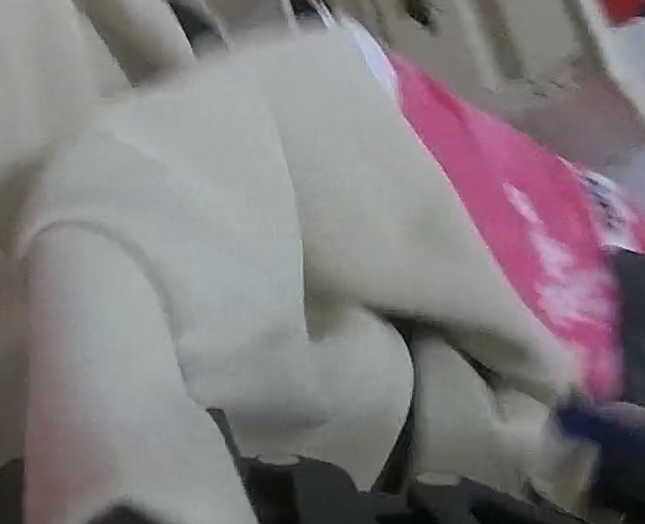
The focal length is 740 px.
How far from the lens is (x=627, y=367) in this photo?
0.729m

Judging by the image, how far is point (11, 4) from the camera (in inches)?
8.17

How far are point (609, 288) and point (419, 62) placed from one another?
0.572 metres

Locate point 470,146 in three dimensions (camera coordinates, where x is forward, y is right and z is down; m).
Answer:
(0.578, 0.121, -0.091)

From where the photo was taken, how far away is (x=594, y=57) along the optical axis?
38.50 inches

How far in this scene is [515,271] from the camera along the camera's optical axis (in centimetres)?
55.8

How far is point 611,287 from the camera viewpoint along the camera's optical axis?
75.7cm

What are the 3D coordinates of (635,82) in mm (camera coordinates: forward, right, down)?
(1105, 526, -285)

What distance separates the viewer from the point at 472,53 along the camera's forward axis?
1117mm

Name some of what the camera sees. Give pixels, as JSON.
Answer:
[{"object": "cream garment", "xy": [212, 209]}]

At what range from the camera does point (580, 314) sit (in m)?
0.657

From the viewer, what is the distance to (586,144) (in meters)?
1.188
